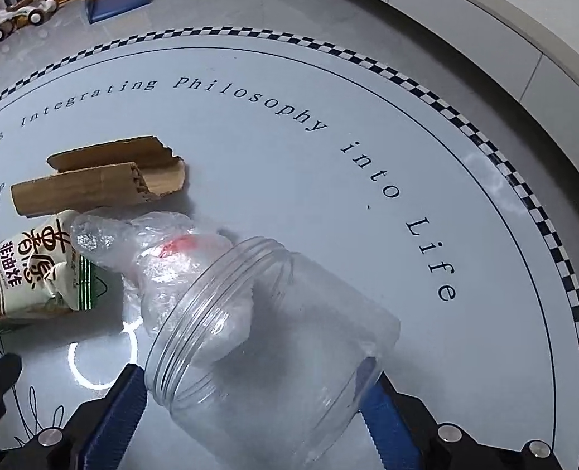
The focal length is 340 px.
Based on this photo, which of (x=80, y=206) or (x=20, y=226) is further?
(x=20, y=226)

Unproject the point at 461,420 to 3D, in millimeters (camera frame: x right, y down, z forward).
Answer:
(100, 98, 153)

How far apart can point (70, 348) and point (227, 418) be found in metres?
0.128

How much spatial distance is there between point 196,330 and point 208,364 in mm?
12

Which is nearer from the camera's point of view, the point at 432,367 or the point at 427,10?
the point at 432,367

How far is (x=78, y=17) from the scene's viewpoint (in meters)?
1.606

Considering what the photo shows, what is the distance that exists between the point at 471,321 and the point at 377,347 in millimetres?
116

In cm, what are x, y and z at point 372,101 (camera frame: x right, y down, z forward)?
(7.6, -12.1, 28.7)

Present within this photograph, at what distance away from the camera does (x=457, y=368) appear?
0.555 ft

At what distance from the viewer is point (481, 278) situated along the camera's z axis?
20.0 centimetres

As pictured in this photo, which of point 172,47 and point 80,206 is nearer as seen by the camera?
point 80,206

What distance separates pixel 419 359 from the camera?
0.565ft

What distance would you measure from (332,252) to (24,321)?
0.194 metres

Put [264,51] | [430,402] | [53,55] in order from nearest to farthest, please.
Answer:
[430,402] → [264,51] → [53,55]

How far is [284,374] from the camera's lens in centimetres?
10.2

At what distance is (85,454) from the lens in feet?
0.192

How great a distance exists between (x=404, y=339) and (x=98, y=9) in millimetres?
2306

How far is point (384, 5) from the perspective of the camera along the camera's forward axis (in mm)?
1551

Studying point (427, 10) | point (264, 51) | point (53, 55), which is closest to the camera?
point (264, 51)

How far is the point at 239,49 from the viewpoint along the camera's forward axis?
13.14 inches

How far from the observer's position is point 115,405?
0.081 meters

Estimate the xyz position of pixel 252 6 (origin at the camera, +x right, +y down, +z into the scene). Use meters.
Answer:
(-0.146, -1.168, 1.451)

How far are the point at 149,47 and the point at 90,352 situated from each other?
1.158 feet
